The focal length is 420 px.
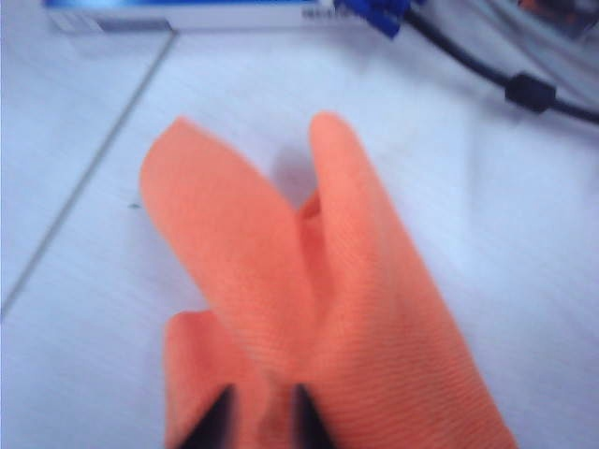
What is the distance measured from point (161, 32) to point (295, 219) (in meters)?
0.150

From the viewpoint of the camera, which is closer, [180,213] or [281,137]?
[180,213]

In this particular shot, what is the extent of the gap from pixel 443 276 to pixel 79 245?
0.196m

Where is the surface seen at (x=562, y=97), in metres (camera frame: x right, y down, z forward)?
(0.136, -0.066, 0.226)

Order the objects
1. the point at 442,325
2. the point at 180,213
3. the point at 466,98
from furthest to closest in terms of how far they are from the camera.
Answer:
1. the point at 466,98
2. the point at 442,325
3. the point at 180,213

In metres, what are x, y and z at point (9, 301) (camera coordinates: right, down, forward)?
(-0.157, 0.042, 0.227)

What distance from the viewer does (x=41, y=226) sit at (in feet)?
0.763

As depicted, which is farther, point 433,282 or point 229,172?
point 433,282

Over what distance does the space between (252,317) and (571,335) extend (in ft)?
0.572

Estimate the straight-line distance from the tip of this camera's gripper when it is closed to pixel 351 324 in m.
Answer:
0.072

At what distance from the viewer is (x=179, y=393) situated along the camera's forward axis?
17.0 cm

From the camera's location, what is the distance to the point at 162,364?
221 mm

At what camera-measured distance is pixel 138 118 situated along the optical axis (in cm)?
24.2

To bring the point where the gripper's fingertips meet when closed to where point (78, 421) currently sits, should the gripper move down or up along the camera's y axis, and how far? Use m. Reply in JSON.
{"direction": "down", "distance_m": 0.064}

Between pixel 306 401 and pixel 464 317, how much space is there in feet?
0.528

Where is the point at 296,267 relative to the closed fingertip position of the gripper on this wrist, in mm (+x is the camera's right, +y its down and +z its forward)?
(5, -19, 75)

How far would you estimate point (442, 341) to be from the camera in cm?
20.1

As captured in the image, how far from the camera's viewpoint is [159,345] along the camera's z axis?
0.223m

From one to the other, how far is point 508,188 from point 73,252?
0.785 ft

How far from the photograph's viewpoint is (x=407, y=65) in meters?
0.247

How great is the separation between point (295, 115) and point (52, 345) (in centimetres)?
17.9

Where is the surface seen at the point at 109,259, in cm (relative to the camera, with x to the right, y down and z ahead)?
(-10.5, 2.0, 23.0)

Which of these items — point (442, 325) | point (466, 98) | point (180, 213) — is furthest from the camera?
point (466, 98)

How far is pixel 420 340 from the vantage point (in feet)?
0.617

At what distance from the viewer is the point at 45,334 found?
22.4 centimetres

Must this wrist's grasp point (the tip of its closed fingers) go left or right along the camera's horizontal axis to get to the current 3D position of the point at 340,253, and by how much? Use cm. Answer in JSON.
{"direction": "right", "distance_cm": 2.3}

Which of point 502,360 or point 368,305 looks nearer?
point 368,305
